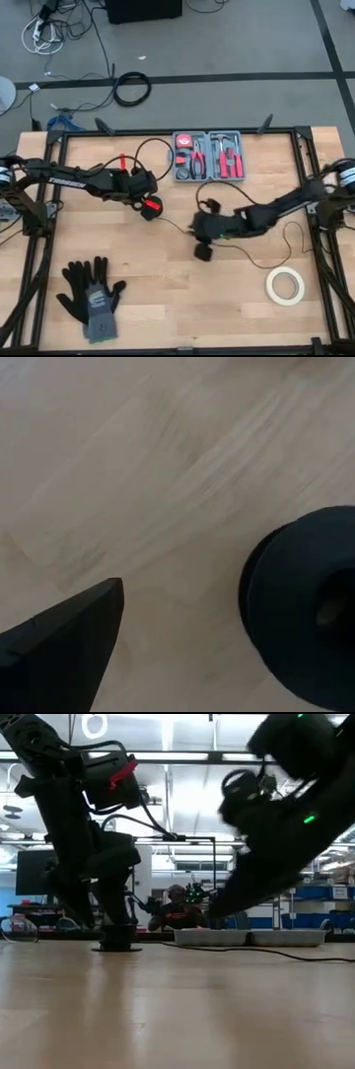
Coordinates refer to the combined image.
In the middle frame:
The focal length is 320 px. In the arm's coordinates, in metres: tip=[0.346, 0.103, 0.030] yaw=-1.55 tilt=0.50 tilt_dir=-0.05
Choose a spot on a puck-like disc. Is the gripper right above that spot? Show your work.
Puck-like disc: pixel (342, 599)
Where the gripper would land: (225, 591)
Offset right in the picture ≈ 0.035 m
Offset up in the picture ≈ -0.003 m
Picture right, in the arm's axes = (cos(yaw), sin(yaw)) = (cos(-1.55), sin(-1.55)) = (0.021, -1.000)
Picture up, in the arm's axes = (-sin(yaw), cos(yaw)) = (1.000, 0.021)
Move = offset right × picture right + offset up × picture up = 0.035 × (0.021, -1.000) + (-0.003) × (1.000, 0.021) = (-0.002, -0.035) m
Goal = tip + move = (0.346, 0.103) + (-0.002, -0.035) = (0.344, 0.068) m
Distance to move = √((-0.002)² + (-0.035)²) = 0.035 m
Lined up (within 0.02 m)? 0.035 ≥ 0.02, so no
